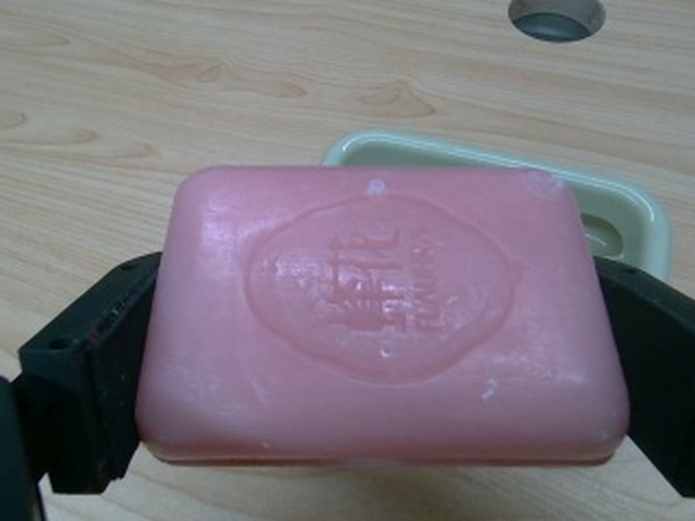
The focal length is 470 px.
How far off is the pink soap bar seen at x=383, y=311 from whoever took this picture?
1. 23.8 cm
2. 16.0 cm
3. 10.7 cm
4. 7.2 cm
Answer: 4.
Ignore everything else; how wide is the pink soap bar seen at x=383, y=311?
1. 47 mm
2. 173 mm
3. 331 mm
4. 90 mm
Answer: 1.
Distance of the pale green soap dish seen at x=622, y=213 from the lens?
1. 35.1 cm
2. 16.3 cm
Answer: 2.
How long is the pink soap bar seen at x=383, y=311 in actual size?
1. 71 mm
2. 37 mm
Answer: 1.
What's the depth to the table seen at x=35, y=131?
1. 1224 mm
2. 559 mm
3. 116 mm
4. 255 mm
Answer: 4.
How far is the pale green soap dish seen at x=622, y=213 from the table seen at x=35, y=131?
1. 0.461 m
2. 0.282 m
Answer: 2.
